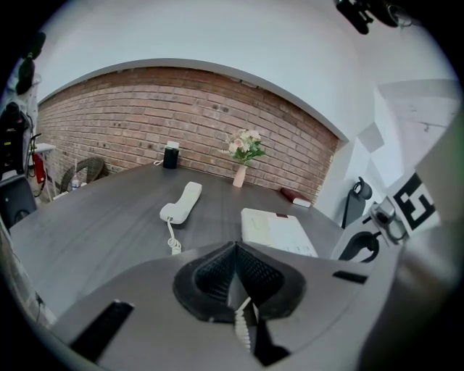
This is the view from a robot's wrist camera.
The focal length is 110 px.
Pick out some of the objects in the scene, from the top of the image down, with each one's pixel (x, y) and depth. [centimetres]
1. flower bouquet: [244, 146], 50.4 cm
2. black pen holder: [171, 155], 56.0 cm
3. pink flower vase: [239, 177], 63.3 cm
4. dark red book: [293, 196], 66.9 cm
5. white telephone handset: [177, 213], 19.7 cm
6. white telephone base: [281, 232], 21.2 cm

